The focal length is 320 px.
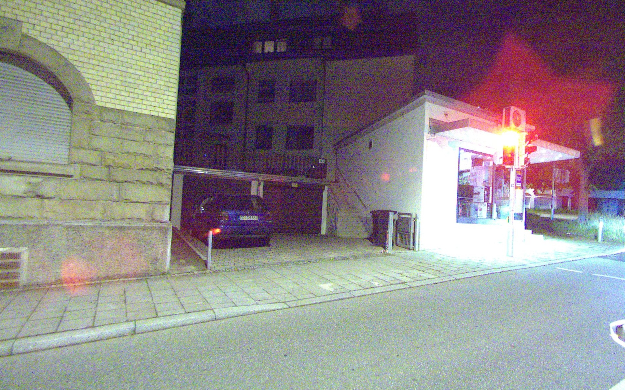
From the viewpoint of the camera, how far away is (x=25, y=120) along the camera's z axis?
481 centimetres

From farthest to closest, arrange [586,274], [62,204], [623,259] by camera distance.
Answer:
[623,259], [586,274], [62,204]

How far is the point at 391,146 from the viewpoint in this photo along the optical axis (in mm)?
10663

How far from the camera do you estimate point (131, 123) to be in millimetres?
5331

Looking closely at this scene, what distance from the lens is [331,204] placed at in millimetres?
13484

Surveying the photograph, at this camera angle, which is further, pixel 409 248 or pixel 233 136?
pixel 233 136

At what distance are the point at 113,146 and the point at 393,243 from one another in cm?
761

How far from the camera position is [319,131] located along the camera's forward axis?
18197 mm

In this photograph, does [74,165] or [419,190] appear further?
[419,190]

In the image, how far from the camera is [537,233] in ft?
39.4

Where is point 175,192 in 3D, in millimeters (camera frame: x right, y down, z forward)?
(-5117, -178, 11788)

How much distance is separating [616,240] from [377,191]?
8.95 metres

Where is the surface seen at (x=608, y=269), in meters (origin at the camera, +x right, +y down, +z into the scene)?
(6.66, 1.57, 7.27)

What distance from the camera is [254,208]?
8.27m

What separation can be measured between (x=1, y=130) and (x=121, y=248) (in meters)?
2.33

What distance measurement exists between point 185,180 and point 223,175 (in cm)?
137

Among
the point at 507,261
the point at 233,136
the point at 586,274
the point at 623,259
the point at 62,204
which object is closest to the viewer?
the point at 62,204

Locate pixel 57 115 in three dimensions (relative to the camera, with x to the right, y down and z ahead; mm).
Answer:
(-4024, -1238, 5016)

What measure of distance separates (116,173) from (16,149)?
1.32m

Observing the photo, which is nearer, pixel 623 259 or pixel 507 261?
pixel 507 261

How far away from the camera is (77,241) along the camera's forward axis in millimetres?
4939

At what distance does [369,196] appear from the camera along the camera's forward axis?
12218 mm

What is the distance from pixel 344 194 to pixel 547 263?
8.65 m
